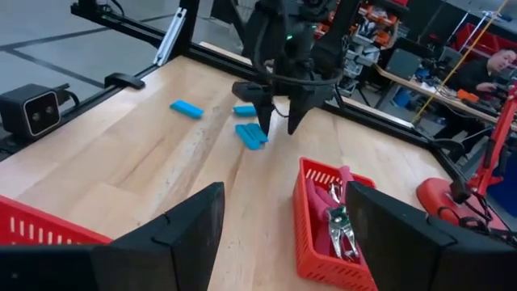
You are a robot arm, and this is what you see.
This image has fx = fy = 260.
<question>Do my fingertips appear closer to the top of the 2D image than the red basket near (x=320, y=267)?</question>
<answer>Yes.</answer>
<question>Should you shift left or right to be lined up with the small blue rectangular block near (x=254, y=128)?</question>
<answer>Left.</answer>
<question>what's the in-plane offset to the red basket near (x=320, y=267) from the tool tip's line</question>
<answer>Right 4.7 centimetres, down 13.7 centimetres.</answer>
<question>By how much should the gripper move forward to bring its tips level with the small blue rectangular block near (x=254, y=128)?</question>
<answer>Approximately 35.1 centimetres.</answer>
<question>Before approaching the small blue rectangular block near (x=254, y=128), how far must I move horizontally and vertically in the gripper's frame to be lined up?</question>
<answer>Left 2.0 centimetres, down 7.8 centimetres.</answer>
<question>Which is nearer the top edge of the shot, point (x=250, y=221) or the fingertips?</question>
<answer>The fingertips.</answer>
